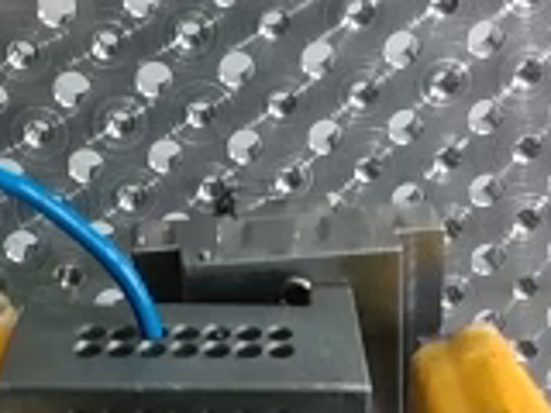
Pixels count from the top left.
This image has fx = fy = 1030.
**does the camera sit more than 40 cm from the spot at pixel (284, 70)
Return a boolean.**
False

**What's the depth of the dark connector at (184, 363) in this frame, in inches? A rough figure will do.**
Approx. 5 in

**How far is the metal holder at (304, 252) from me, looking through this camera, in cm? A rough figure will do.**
Approx. 13 cm

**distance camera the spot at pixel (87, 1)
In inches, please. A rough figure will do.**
Approx. 9 in

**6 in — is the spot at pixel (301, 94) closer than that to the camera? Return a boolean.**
False

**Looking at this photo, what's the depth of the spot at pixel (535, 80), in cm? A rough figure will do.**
Approx. 26 cm

